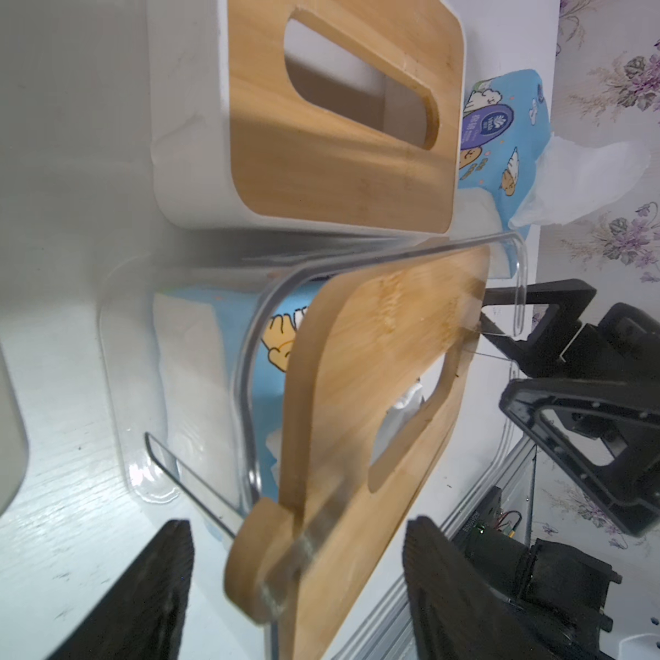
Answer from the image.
To line the gripper up with the blue tissue paper pack at [504, 111], it should move 16.6 cm right and 9.8 cm up.
Along the tool axis, the blue tissue paper pack at [504, 111] sits beyond the tool tip by 28.1 cm.
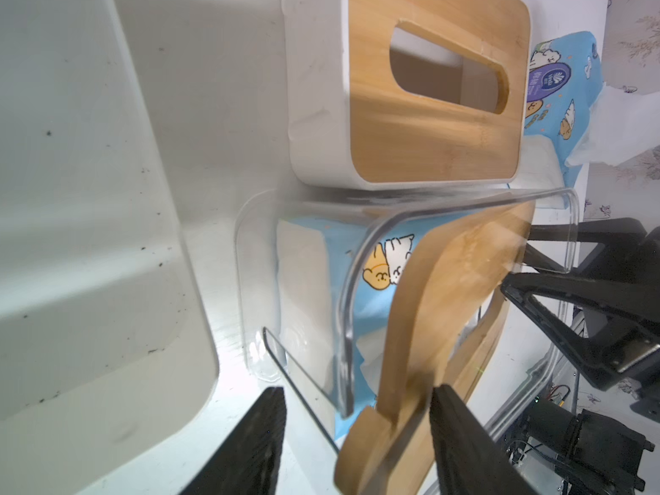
To line the gripper up with the purple label, it should move 19.2 cm right and 9.4 cm up.
Along the tool axis, the purple label sits beyond the tool tip by 26.3 cm.
